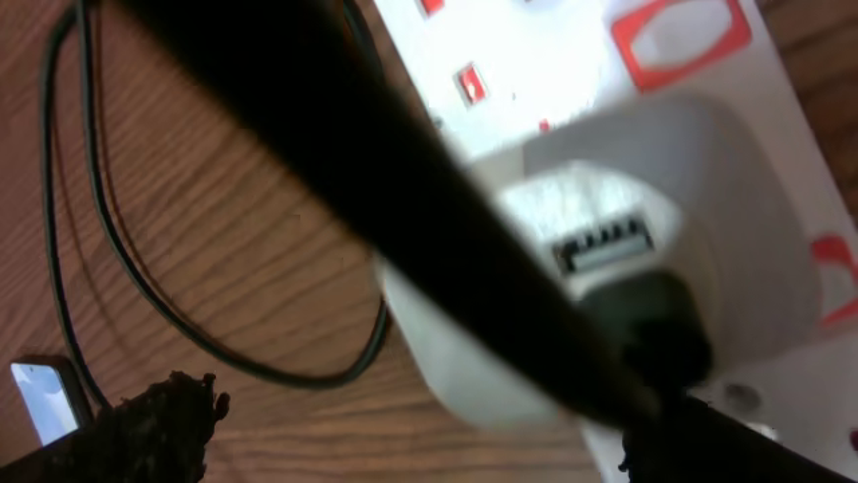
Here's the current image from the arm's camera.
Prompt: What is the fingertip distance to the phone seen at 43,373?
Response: 12.7 inches

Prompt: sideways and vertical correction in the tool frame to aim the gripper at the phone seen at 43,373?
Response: 10.0 inches left / 5.1 inches down

